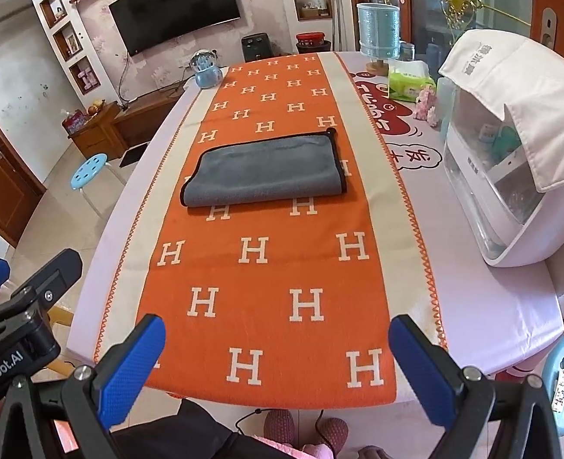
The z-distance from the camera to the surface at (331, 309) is 32.9 cm.
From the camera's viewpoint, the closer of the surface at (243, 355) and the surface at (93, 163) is the surface at (243, 355).
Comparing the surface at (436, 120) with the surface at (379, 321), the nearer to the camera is the surface at (379, 321).
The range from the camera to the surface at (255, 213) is 44.8 cm.
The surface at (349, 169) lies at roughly 47.7 cm from the camera.
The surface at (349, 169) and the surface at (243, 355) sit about 36.5 cm from each other.
